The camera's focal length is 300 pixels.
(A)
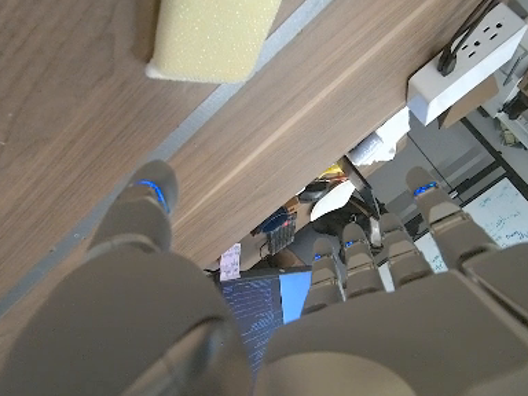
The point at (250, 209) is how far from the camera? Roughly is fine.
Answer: Around 46 cm
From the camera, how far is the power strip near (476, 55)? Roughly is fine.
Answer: Around 37 cm
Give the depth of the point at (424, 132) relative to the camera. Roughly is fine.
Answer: Around 200 cm
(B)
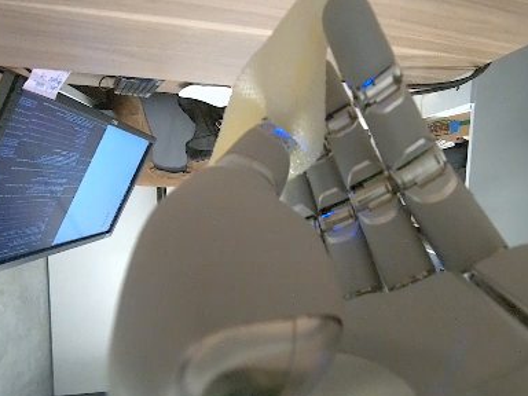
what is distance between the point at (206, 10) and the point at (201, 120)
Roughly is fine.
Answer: Around 116 cm
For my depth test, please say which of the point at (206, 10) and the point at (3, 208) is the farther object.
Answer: The point at (3, 208)
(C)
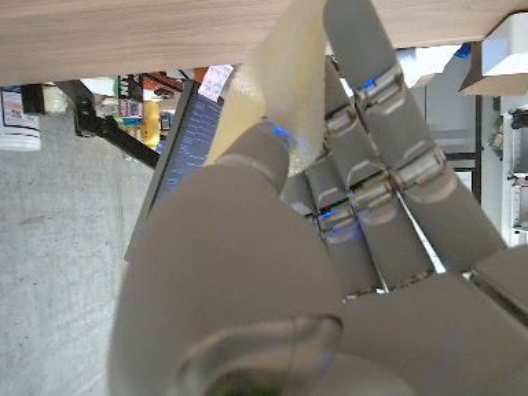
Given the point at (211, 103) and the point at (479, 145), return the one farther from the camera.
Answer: The point at (479, 145)
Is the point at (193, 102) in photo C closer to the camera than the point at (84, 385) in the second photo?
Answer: Yes
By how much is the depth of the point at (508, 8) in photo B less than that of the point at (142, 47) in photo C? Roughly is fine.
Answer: 21 cm
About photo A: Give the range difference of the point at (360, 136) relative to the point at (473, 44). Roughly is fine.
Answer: Around 10 cm
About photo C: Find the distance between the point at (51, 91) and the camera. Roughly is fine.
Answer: Around 108 cm
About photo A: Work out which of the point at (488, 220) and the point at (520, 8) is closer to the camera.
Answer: The point at (520, 8)
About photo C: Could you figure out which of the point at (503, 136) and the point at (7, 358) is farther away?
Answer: The point at (503, 136)
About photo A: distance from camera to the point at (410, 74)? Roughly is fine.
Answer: Around 40 cm
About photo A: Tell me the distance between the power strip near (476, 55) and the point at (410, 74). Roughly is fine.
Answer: Around 8 cm
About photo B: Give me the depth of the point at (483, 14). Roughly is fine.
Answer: Around 24 cm
